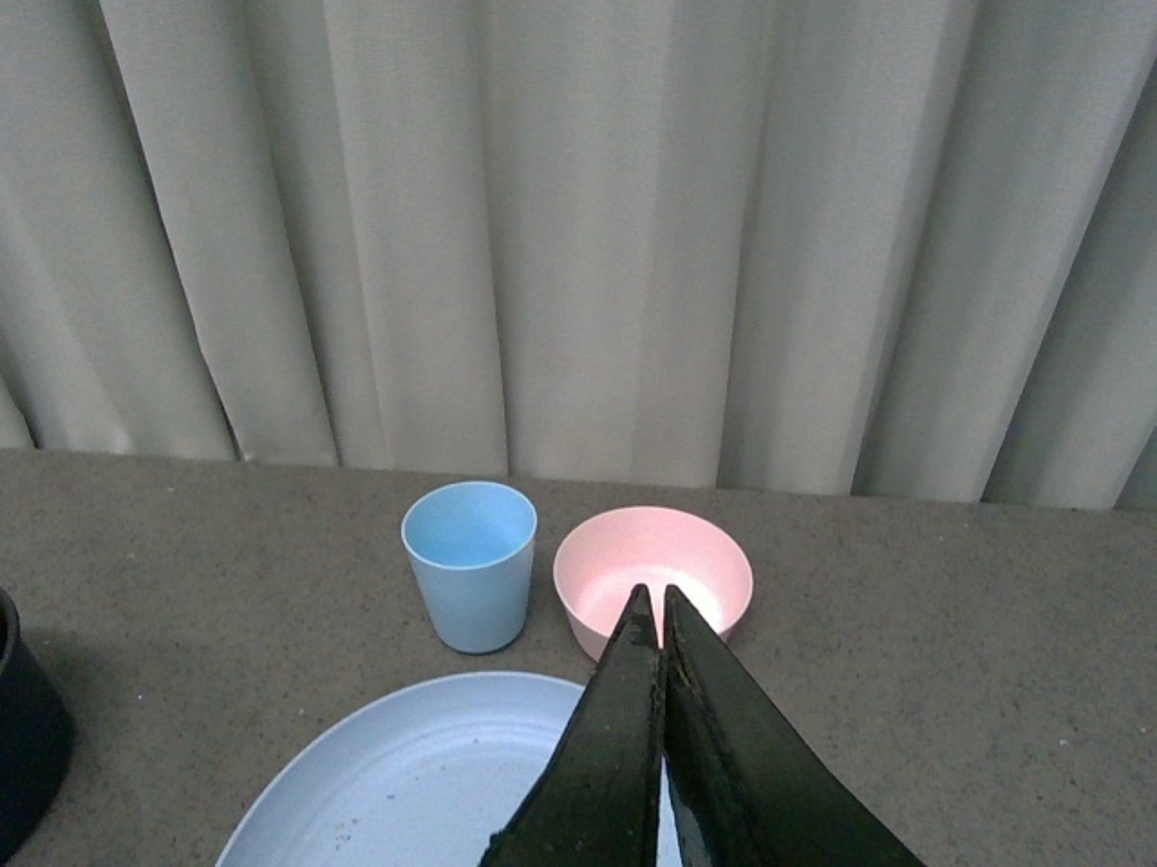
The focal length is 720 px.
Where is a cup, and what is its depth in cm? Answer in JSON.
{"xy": [467, 533], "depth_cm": 44.9}
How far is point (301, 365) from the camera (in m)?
0.550
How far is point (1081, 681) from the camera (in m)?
0.421
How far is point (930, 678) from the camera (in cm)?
42.3
